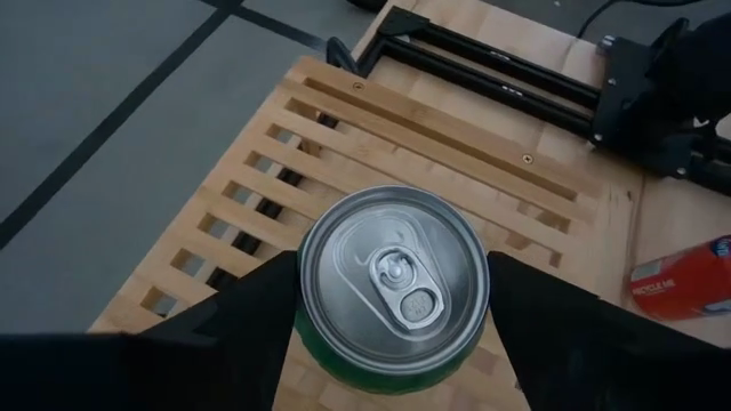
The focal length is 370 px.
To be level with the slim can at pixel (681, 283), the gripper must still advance 21 centimeters.
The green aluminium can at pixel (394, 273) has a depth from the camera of 10 centimeters.
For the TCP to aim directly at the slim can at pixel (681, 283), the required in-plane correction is 29 centimeters to the right and 13 centimeters down.
